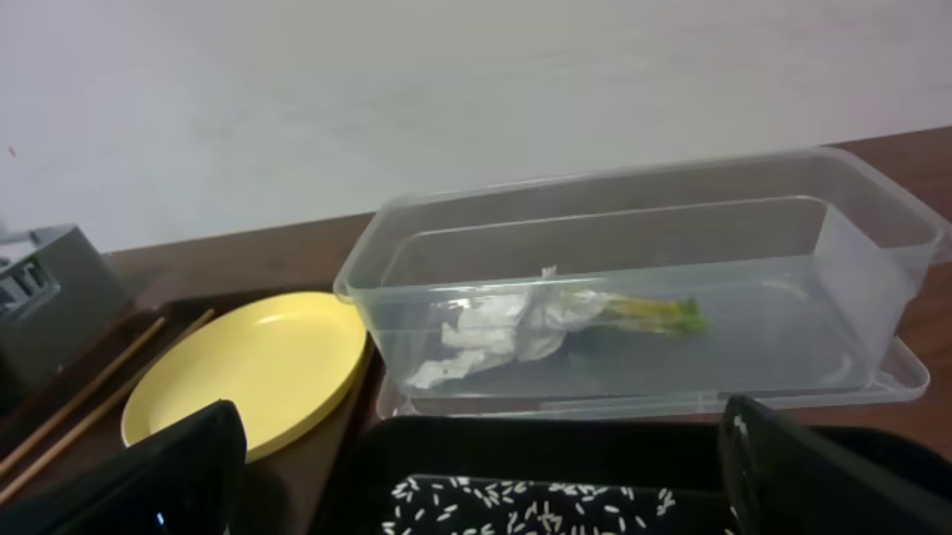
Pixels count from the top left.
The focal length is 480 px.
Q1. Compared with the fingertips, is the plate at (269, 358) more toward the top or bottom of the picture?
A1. top

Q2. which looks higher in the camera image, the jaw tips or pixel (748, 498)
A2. the jaw tips

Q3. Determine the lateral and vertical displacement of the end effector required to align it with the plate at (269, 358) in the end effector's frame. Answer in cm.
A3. left 17.1 cm, down 16.7 cm

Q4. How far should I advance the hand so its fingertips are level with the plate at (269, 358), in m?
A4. 0.261 m

